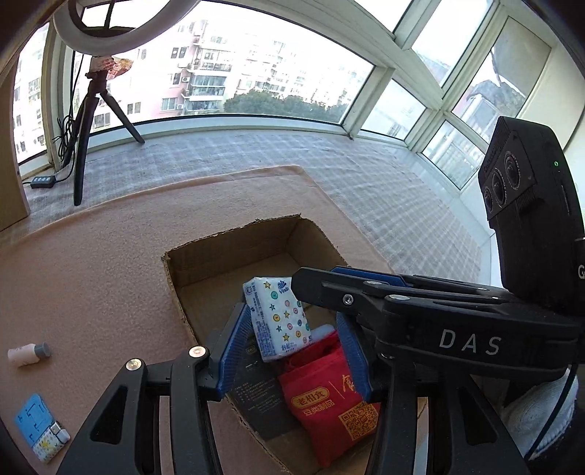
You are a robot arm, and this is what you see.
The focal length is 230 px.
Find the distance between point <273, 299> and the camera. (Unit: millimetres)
205
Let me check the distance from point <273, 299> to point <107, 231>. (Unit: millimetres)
231
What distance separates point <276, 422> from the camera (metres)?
0.166
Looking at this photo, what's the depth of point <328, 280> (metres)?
0.109
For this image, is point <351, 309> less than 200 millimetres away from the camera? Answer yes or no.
yes
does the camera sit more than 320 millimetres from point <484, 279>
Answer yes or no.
yes
